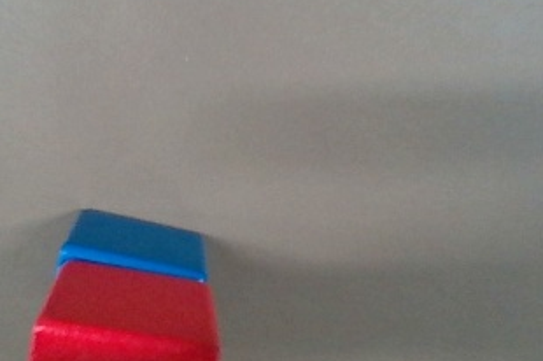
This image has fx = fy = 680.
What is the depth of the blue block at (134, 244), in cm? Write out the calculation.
True size ≈ 4.9 cm
Edges: (69, 237), (203, 252)
Apparent size = √((203 − 69)² + (252 − 237)²) = 135 px
Distance = focal length × true size ÷ apparent size = 680 × 4.9 ÷ 135 = 24.7 cm
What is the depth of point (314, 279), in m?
0.271
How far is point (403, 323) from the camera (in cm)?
27.4
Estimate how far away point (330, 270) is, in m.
0.271
